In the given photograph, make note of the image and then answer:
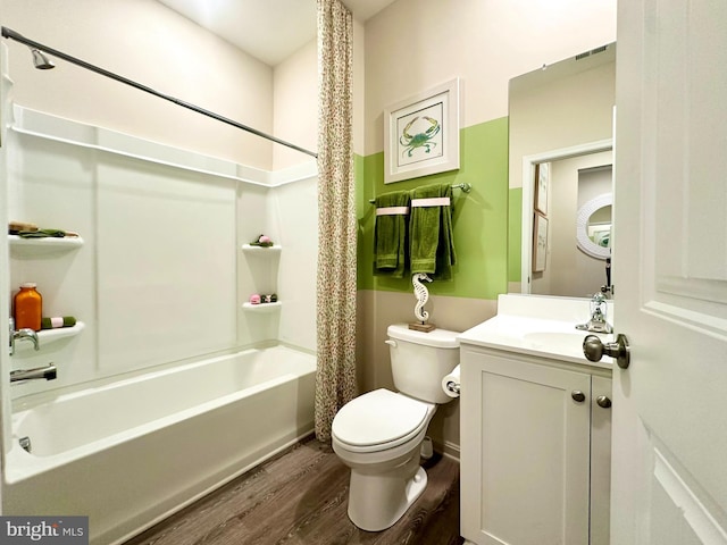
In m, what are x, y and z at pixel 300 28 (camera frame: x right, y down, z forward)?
(-0.45, -1.74, 2.06)

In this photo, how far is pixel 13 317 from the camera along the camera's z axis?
133 cm

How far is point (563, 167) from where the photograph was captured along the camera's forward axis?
132 cm

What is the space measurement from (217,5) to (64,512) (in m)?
2.71

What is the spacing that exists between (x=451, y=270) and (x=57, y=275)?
6.79 ft

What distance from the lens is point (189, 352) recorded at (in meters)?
1.96

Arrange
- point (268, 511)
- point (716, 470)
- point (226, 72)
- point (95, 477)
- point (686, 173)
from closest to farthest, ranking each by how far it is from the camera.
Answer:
1. point (716, 470)
2. point (686, 173)
3. point (95, 477)
4. point (268, 511)
5. point (226, 72)

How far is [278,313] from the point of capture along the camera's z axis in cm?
238

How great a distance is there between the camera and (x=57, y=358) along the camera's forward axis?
1.48 meters

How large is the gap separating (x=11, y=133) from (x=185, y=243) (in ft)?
2.86

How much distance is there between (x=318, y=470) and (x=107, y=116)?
2315 mm

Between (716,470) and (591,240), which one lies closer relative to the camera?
(716,470)

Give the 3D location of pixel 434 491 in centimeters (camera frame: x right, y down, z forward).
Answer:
(35, 107, 141)

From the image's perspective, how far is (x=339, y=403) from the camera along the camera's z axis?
1818 mm

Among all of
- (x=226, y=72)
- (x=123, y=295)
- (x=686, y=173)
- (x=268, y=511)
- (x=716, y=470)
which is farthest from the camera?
(x=226, y=72)

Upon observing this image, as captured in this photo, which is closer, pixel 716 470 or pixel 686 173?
pixel 716 470

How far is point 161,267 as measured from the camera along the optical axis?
6.04ft

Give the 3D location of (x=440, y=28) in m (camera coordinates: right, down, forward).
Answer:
(0.44, -1.39, 1.64)

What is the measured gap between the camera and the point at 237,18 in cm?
196

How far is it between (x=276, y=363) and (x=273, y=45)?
8.02 feet

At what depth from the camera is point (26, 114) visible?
1377 millimetres

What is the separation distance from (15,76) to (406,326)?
2.29 m
